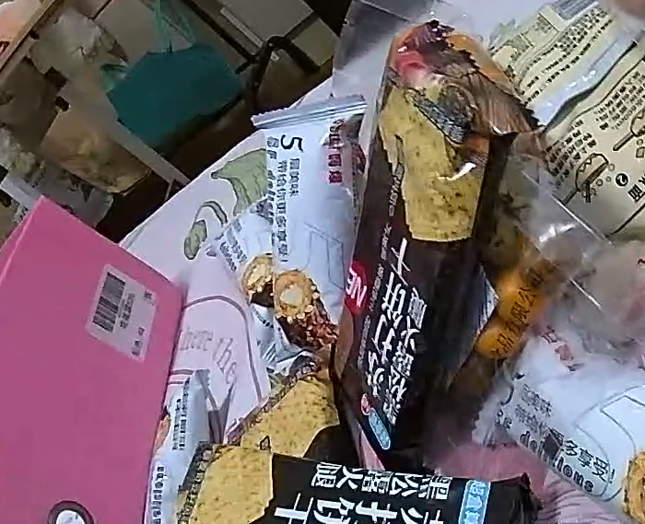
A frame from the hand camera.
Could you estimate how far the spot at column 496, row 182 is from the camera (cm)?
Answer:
16.2
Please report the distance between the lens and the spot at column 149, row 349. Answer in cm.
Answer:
38.2
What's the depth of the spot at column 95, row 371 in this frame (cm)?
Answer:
34.4
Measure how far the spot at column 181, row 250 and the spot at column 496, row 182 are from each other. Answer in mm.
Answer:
354
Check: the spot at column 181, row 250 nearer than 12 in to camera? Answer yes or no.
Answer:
No
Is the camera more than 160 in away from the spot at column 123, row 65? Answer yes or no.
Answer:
No
